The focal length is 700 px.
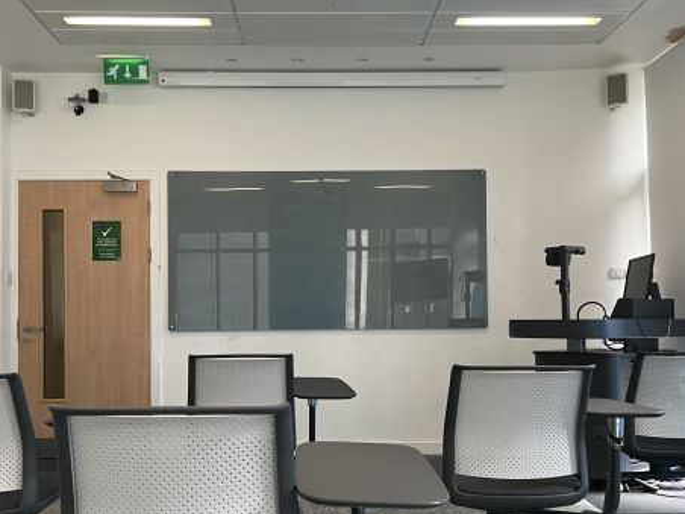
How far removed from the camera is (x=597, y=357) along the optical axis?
4280 mm

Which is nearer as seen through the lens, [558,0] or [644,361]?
[644,361]

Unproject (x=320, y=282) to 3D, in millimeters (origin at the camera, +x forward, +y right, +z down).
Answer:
(5764, -182, 214)

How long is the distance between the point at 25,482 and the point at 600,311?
4.79 meters

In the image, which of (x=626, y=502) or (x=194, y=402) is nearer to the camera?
(x=194, y=402)

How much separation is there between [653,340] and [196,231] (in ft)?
11.6

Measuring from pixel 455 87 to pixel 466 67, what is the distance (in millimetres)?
177

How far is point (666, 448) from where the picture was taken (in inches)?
121

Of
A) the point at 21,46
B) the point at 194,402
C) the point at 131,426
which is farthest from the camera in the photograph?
the point at 21,46

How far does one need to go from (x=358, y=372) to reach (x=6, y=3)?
3.62 metres

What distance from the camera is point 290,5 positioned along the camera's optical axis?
4.54 metres

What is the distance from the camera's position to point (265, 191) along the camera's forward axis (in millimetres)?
5811

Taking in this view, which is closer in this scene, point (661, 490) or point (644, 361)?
point (644, 361)

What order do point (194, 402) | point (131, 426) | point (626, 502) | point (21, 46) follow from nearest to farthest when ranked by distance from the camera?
point (131, 426)
point (194, 402)
point (626, 502)
point (21, 46)

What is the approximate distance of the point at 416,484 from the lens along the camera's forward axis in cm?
148

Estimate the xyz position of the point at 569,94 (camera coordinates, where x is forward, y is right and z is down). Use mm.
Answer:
(5961, 1893, -1352)

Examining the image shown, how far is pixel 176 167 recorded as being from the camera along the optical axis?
581 cm

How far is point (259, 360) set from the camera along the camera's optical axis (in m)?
3.01

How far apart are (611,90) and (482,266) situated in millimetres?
1782

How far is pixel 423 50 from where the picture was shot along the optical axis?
17.9 feet

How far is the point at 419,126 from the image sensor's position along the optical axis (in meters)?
5.92

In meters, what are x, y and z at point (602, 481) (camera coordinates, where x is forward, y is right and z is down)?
(4.49, 1.67, 1.45)

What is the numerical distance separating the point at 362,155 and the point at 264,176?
32.9 inches
